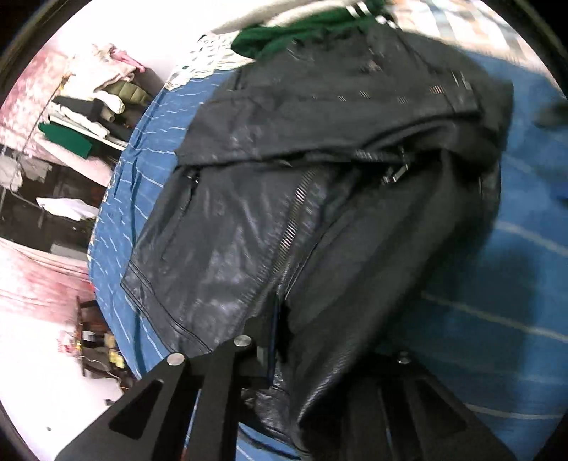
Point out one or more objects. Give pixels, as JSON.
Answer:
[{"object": "black jacket", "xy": [320, 184]}, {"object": "blue striped sheet", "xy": [497, 284]}, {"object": "green garment", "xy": [284, 35]}, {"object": "silver zipper", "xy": [296, 213]}]

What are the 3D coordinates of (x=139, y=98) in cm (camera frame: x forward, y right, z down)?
(112.1, -109.4, -108.1)

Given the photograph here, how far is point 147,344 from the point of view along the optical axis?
0.879 ft

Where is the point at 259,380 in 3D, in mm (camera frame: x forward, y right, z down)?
(64, -8, 49)

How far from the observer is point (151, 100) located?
124.8 centimetres

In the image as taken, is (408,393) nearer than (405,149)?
Yes

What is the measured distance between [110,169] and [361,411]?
6.213ft

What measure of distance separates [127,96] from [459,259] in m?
1.886

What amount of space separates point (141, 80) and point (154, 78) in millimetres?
117

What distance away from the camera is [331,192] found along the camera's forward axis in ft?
0.528

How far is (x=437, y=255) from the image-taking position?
80 mm

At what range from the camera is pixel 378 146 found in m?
0.123

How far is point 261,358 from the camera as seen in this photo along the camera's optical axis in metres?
0.073

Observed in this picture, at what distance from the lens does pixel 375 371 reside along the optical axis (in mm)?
63

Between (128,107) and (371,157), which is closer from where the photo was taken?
(371,157)

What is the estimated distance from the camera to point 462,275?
125mm

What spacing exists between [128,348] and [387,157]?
467 mm

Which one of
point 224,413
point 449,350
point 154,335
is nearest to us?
point 224,413
